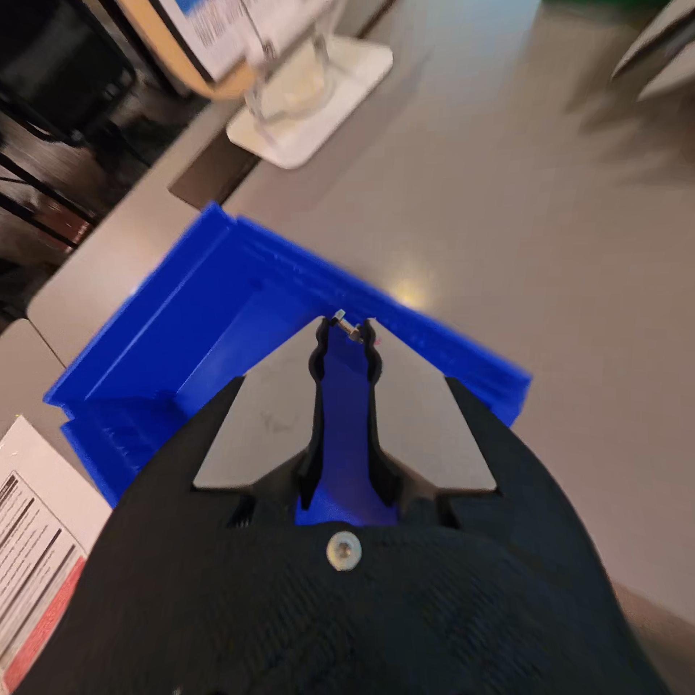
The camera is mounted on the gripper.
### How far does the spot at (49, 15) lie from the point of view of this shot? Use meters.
1.111 m

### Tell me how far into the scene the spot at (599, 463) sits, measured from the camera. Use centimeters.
22.0 cm

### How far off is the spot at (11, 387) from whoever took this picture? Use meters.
0.391 m

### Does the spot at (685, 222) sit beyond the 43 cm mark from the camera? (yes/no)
no

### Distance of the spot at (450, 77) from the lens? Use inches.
14.6 in

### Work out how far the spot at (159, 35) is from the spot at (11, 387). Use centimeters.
45.5 cm

